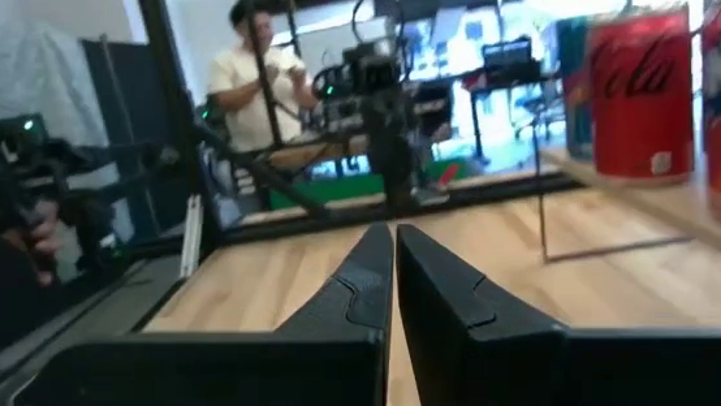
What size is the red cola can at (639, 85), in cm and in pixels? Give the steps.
Real size: about 12.1 cm
Edges: (637, 9), (642, 182)
Size in the image = sqrt((642 - 637)^2 + (182 - 9)^2) = 173 px
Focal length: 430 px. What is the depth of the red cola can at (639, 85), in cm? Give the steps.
Depth = focal length * real size / size in the image = 430 * 12.1 / 173 = 30.1 cm
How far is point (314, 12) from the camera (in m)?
4.282
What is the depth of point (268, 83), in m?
2.011
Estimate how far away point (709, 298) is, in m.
0.400
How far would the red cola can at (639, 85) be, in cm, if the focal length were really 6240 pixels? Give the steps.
Depth = focal length * real size / size in the image = 6240 * 12.1 / 173 = 436.4 cm
